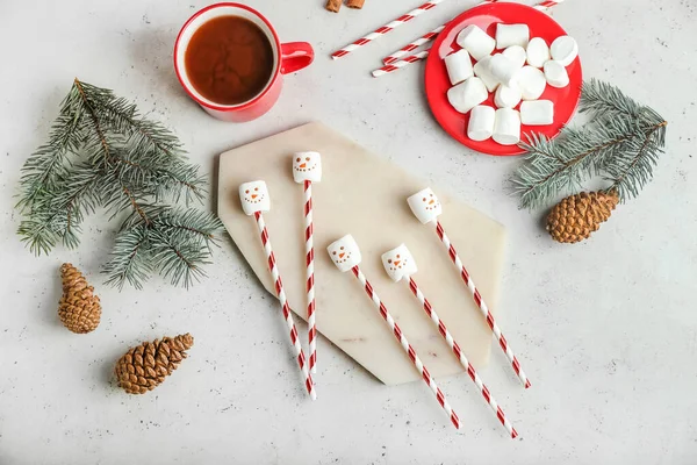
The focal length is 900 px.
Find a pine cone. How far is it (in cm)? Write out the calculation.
Position in the image: (151, 363)
Edge pixels: (119, 384), (192, 337)
Span in the image = √((192 − 119)² + (384 − 337)²) = 87 px
Actual span ≈ 7.6 cm
Depth = focal length × actual span / span in the image = 900 × 7.6 / 87 = 78.6 cm
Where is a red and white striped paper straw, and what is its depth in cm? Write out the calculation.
Position in the image: (310, 274)
Edge pixels: (306, 179), (313, 372)
Span in the image = √((313 − 306)² + (372 − 179)²) = 193 px
Actual span ≈ 17.2 cm
Depth = focal length × actual span / span in the image = 900 × 17.2 / 193 = 80.2 cm
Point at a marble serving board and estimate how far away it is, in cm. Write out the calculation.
Position in the image: (376, 230)
Edge pixels: (232, 149), (488, 347)
Span in the image = √((488 − 232)² + (347 − 149)²) = 324 px
Actual span ≈ 29.0 cm
Depth = focal length × actual span / span in the image = 900 × 29.0 / 324 = 80.6 cm
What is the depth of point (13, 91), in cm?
82.6
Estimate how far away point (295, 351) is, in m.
0.814
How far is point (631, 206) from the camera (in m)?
0.823
